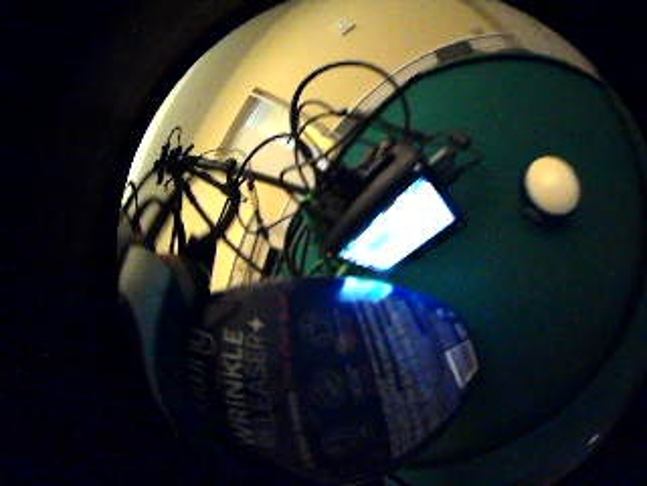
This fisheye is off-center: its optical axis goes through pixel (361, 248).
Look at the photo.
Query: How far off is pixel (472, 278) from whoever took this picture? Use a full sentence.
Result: The camera depth at pixel (472, 278) is 13.8 cm.
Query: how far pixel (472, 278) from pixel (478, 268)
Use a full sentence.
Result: Measured point to point, pixel (472, 278) and pixel (478, 268) are 1.3 cm apart.
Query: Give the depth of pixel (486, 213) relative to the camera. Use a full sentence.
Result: The distance from the camera to pixel (486, 213) is 14.5 cm.
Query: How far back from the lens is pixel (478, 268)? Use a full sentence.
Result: The estimated depth of pixel (478, 268) from the camera is 13.7 cm.
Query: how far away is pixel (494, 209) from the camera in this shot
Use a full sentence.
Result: In this image, the depth of pixel (494, 209) is roughly 13.8 cm.
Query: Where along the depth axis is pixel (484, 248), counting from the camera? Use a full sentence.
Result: The camera depth at pixel (484, 248) is 13.7 cm.
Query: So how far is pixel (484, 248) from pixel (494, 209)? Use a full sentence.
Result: Pixel (494, 209) lies at a distance from pixel (484, 248) of about 5.0 cm.
